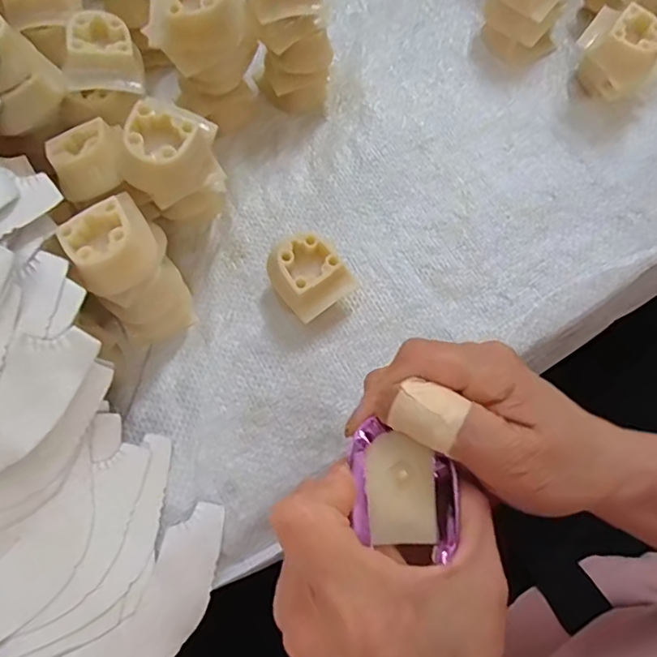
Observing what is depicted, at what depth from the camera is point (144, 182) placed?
0.24 meters

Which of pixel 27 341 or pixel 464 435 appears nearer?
pixel 464 435

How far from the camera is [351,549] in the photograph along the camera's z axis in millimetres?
155

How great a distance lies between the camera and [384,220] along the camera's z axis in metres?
0.31

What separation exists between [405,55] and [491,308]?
18.9cm

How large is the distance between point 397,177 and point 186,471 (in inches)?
8.42

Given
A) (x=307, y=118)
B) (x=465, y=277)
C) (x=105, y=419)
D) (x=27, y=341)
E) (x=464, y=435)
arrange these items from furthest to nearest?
(x=307, y=118)
(x=465, y=277)
(x=105, y=419)
(x=27, y=341)
(x=464, y=435)

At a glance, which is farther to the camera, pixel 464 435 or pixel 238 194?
pixel 238 194

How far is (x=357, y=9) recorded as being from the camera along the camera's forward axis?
36.4 centimetres

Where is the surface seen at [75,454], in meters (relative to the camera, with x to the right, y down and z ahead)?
(-0.119, 0.059, 0.240)

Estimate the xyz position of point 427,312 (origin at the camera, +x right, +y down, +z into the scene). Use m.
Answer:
(0.057, -0.009, 0.292)

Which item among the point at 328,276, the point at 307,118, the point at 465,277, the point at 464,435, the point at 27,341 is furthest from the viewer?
the point at 307,118

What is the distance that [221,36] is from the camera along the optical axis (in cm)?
25.8

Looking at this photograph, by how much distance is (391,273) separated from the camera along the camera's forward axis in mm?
300

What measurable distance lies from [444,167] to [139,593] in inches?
11.54

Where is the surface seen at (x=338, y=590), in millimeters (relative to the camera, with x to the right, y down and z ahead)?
(3, 77, 150)

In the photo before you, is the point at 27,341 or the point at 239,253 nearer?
the point at 27,341

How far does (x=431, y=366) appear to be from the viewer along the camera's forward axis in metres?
0.19

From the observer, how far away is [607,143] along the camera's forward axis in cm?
32.6

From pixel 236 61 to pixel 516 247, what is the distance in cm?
19.8

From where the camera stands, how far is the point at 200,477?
26.1 cm

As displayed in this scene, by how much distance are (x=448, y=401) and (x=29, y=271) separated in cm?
18.2

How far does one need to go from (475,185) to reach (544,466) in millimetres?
196
